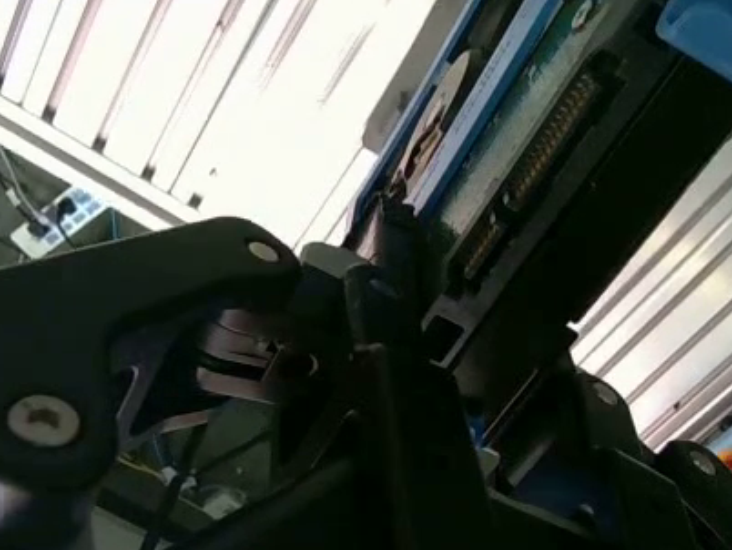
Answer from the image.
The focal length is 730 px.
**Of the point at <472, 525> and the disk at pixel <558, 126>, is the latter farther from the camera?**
Yes.

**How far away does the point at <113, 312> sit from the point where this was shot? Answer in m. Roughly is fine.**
The depth is 0.09 m.

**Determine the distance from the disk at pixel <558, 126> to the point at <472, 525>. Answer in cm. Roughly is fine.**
7 cm or so.

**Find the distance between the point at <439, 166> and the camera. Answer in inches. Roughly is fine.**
6 in from the camera.

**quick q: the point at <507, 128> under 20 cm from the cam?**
Yes.

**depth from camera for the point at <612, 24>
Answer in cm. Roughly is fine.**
Somewhere near 11 cm.

